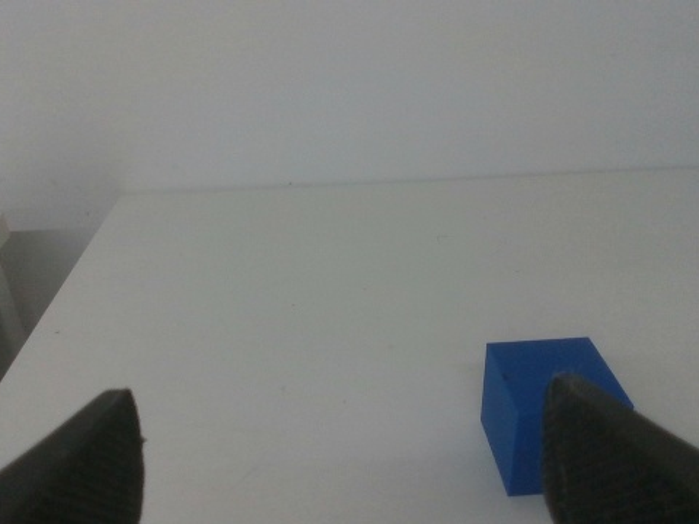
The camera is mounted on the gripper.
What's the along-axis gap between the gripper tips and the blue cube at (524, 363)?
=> approx. 166 millimetres
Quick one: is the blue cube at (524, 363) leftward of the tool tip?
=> no
